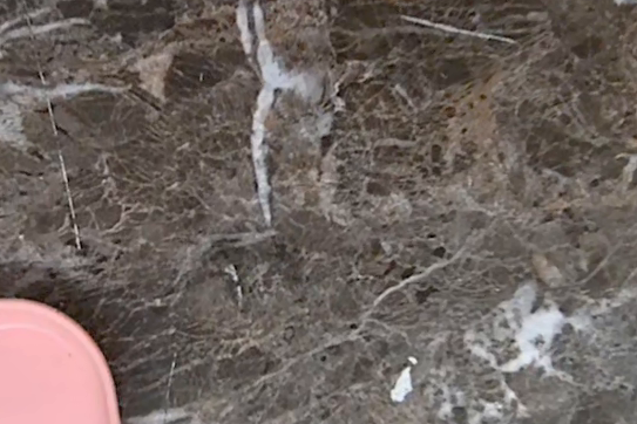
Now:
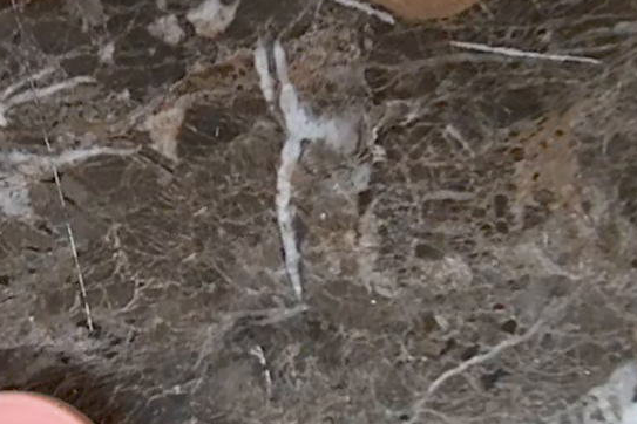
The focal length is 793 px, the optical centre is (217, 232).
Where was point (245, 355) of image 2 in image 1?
[220, 273]
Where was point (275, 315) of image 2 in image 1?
[247, 239]
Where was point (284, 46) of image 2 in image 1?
[262, 7]
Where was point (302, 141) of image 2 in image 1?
[275, 89]
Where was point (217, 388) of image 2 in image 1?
[194, 301]
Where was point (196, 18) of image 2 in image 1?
out of view
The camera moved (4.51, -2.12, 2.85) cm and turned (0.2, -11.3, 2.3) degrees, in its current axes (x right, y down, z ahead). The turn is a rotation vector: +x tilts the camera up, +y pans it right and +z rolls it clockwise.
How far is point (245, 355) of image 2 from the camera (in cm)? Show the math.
In image 1: (220, 273)
Lens distortion: small, but non-square pixels can throw off triangulation
Depth by eye ≈ 23.1 cm
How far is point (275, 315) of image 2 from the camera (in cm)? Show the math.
In image 1: (247, 239)
Lens distortion: small
Corrected for the turn = (247, 239) rotated by (-0.2, 11.3, -2.3) degrees = (407, 238)
Shift in x = 407 − 275 = 132 px
Pixels from centre = 407 − 217 = 190 px
Depth = (focal length × move right − pixels from centre × move ahead) ÷ shift = (793 × 4.51 − 190 × 2.85) ÷ 132 = (3576.43 − 541.5) ÷ 132 = 3034.93 ÷ 132 = 23.0 cm
